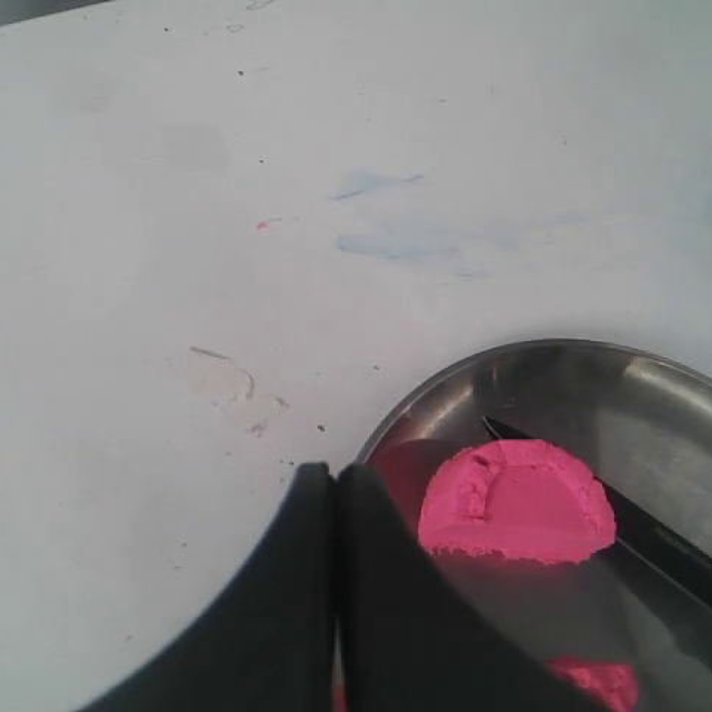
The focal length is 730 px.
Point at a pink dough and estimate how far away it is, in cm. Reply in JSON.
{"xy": [512, 500], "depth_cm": 27.5}
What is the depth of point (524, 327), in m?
0.356
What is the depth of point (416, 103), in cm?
42.6
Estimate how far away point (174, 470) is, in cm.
28.3
